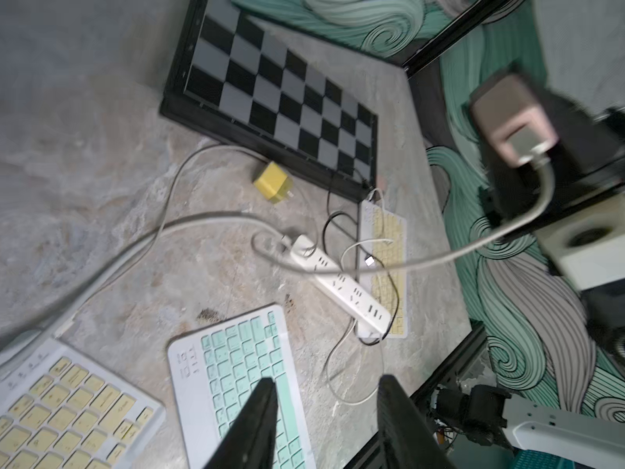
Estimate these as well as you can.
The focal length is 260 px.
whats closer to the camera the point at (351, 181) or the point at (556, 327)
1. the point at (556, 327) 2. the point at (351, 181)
2. the point at (351, 181)
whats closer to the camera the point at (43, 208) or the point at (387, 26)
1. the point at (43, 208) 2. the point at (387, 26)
1. the point at (43, 208)
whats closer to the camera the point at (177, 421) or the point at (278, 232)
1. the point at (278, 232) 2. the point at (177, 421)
2. the point at (177, 421)
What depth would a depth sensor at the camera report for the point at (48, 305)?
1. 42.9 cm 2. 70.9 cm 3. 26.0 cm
3. 26.0 cm
